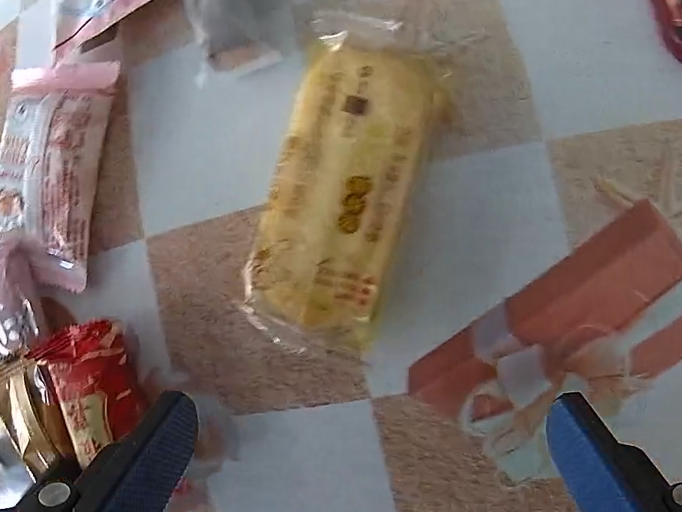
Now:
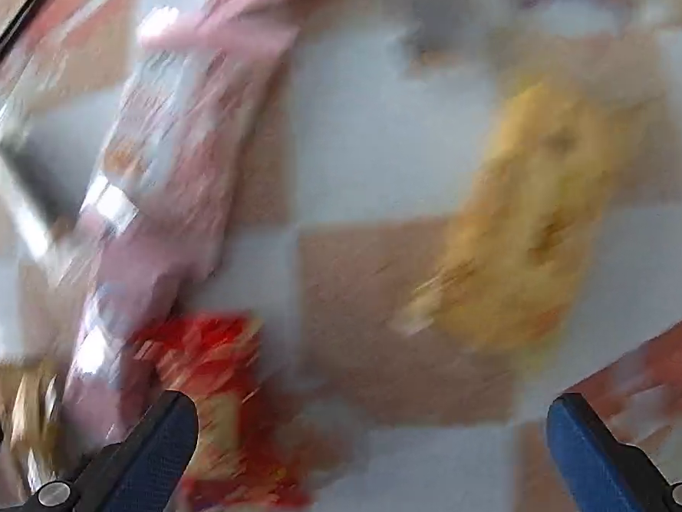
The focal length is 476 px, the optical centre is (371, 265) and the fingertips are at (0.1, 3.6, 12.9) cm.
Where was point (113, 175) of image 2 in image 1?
[2, 217]
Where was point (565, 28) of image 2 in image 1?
out of view
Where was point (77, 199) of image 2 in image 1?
out of view
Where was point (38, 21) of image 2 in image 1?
out of view
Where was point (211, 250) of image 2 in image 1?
[80, 270]
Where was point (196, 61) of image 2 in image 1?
[46, 106]
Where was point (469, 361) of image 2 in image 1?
[310, 341]
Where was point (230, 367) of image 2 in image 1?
[96, 373]
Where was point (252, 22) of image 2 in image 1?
[88, 59]
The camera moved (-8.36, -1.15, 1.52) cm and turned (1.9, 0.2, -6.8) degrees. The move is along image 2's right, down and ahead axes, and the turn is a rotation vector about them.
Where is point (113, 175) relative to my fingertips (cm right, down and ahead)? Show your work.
In image 1: (2, 217)
Lens distortion: too large to triangulate
Estimated depth ≈ 14.7 cm
Right of the camera ≈ -9.1 cm
Down from the camera ≈ -3.2 cm
Offset = (right, down, depth) - fingertips = (-9.1, -3.2, 14.7) - (0.1, 3.6, 12.9) = (-9.2, -6.8, 1.8) cm
Between the fingers? no
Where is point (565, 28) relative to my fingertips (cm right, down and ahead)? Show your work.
In image 1: out of view, so can't triangulate
Estimated depth ≈ 13.7 cm
Right of the camera ≈ 6.6 cm
Down from the camera ≈ -8.0 cm
Offset = (right, down, depth) - fingertips = (6.6, -8.0, 13.7) - (0.1, 3.6, 12.9) = (6.5, -11.6, 0.8) cm
Between the fingers? no
